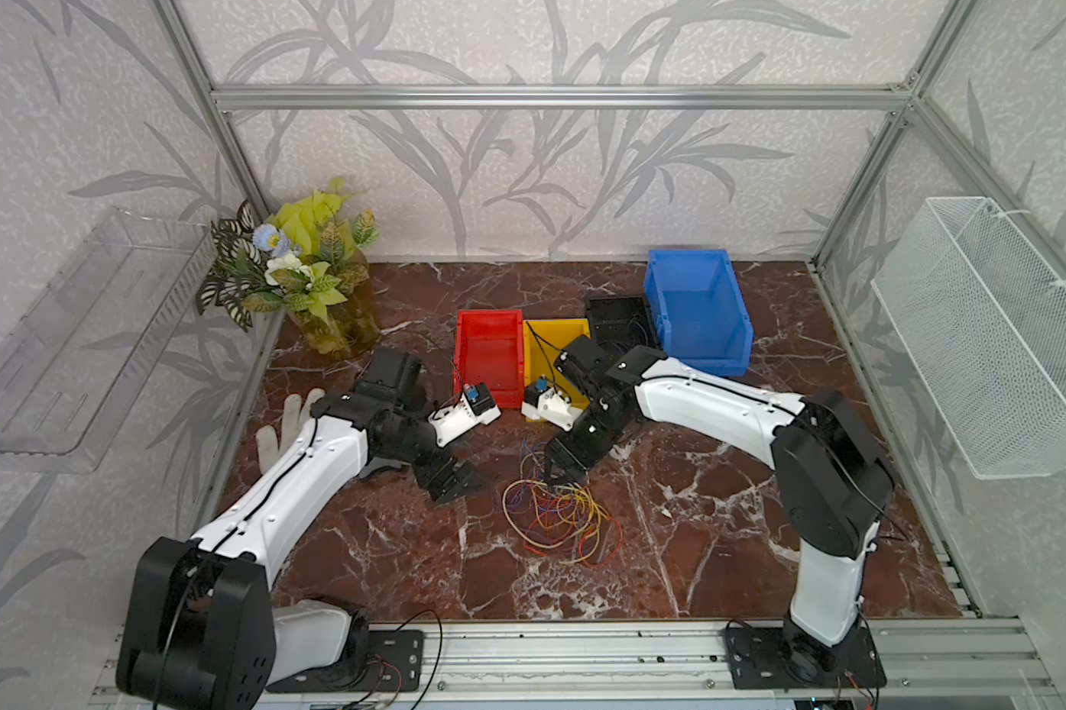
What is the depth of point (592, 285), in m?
1.189
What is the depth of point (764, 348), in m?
1.087
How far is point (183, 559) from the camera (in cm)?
42.0
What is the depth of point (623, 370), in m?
0.674
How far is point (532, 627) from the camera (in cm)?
77.9
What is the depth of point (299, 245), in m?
0.936
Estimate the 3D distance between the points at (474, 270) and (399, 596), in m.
0.648
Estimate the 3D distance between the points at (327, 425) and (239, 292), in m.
0.396
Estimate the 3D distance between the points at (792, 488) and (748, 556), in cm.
41.3
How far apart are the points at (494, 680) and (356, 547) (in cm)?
27.3
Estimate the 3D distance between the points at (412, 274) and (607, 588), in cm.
72.4
